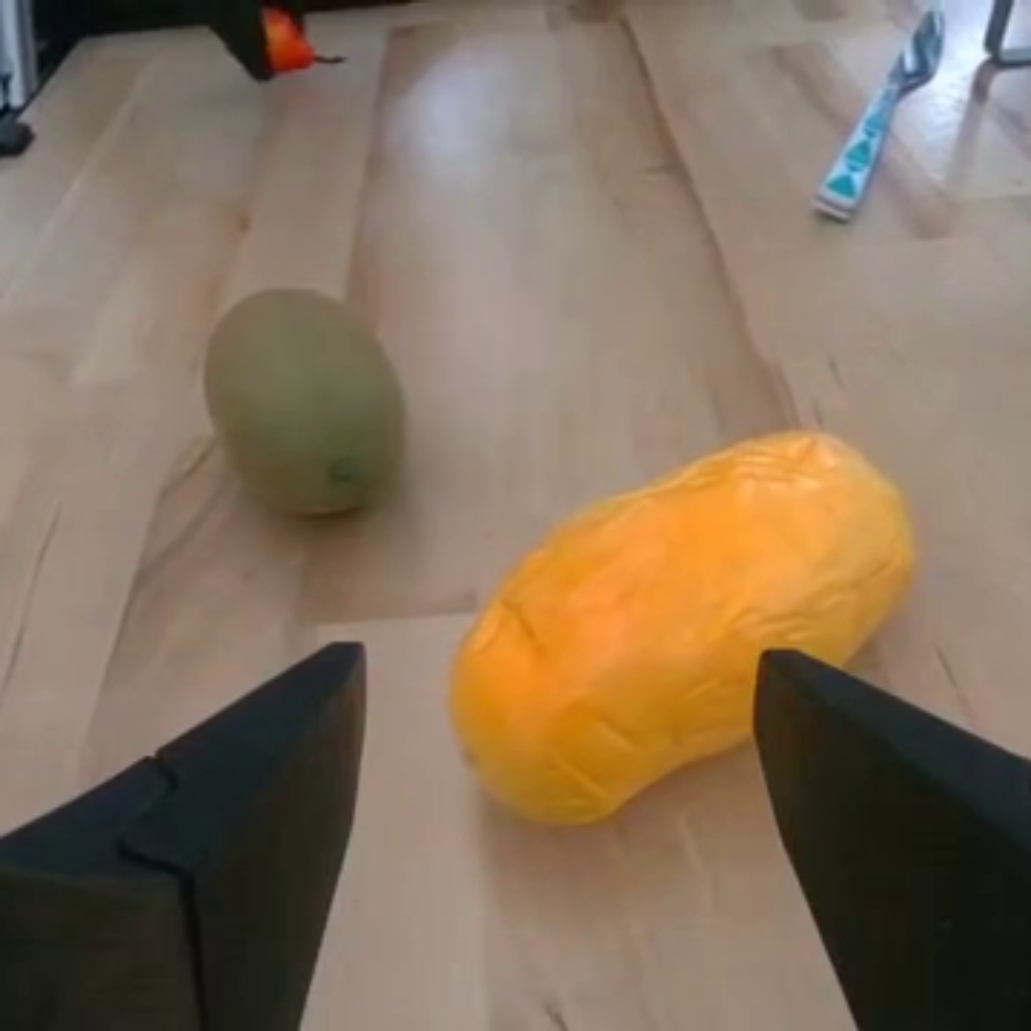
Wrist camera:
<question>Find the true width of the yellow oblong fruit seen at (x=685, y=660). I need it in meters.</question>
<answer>Around 0.053 meters, I'd say.</answer>
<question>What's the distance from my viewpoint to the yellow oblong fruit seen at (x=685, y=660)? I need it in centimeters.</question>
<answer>That's 16.3 centimeters.</answer>
